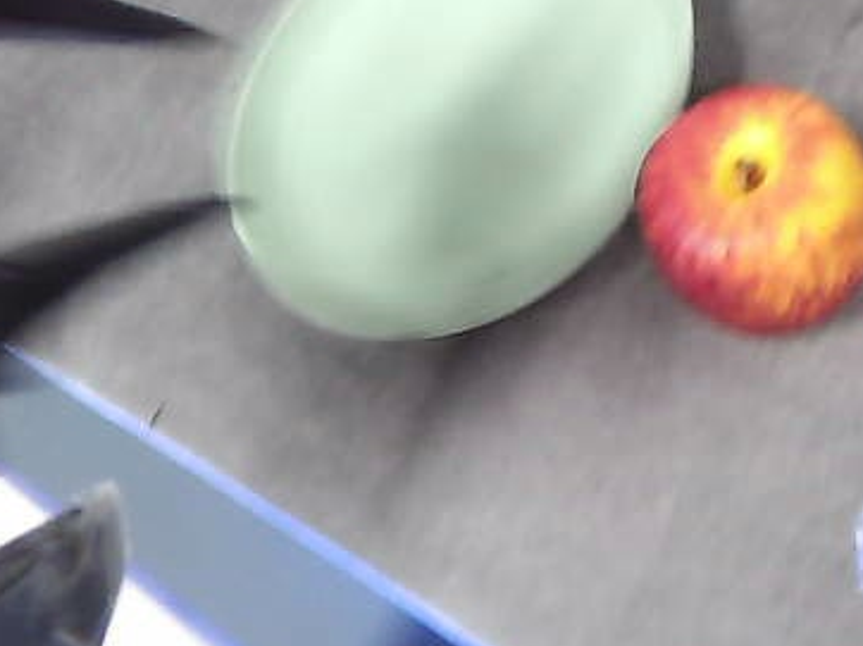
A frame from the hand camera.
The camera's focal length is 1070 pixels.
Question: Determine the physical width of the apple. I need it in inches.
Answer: 2.9

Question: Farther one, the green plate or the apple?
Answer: green plate

